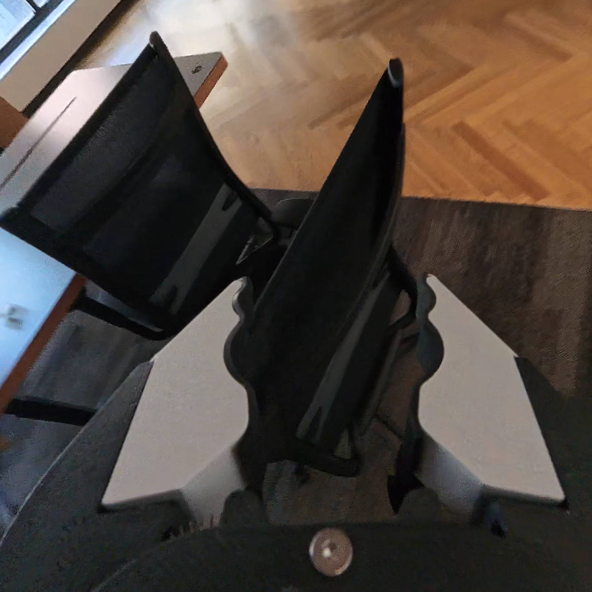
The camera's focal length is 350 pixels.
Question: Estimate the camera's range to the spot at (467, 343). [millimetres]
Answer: 90 millimetres

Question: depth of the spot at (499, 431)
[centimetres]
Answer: 6.6 centimetres

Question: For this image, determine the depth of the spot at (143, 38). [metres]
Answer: 3.669 metres

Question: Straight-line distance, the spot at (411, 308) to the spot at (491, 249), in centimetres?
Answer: 59.8 centimetres

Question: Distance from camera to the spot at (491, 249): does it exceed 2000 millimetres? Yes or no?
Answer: No

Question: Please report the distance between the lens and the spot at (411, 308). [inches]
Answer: 35.7 inches

